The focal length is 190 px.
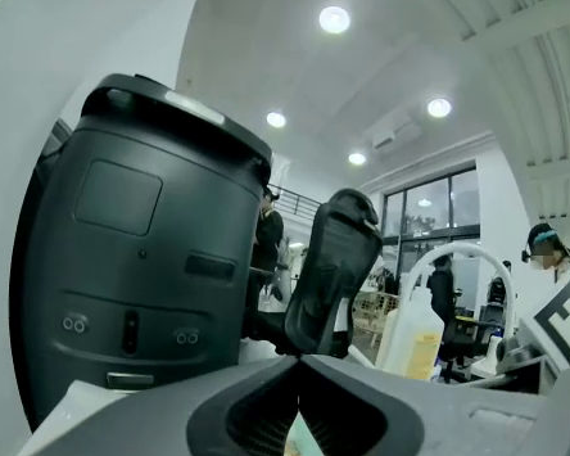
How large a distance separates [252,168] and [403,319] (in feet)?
1.55

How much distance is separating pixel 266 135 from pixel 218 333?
6169 mm

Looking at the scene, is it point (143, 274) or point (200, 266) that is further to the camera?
point (200, 266)

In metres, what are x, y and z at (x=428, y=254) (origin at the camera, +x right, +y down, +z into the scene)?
(0.228, 0.037, 0.261)

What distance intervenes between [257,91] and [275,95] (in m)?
0.44

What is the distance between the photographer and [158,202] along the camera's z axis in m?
0.36

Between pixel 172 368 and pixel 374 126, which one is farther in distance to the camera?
pixel 374 126

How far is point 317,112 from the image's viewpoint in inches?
183.41

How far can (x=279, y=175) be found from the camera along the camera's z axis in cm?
626.3

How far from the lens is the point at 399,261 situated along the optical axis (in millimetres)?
5132

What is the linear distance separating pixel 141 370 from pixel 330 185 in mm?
7068

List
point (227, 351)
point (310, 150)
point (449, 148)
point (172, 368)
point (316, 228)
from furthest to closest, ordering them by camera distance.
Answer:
point (310, 150)
point (449, 148)
point (316, 228)
point (227, 351)
point (172, 368)

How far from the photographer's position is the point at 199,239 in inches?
16.07

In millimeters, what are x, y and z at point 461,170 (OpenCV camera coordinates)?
(4644, -1727, 4013)

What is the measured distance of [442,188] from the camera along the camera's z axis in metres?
4.54

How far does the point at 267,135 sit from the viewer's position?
5.74m

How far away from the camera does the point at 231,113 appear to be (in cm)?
503.3

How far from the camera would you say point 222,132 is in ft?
1.32

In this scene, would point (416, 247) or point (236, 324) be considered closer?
point (236, 324)

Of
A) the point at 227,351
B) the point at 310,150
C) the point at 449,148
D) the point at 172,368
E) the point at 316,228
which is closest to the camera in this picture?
the point at 172,368

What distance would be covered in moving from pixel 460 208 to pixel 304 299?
541.3 cm

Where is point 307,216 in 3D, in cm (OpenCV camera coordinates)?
(75.2, -39.9, 652.5)

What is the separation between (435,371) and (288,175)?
21.657 ft
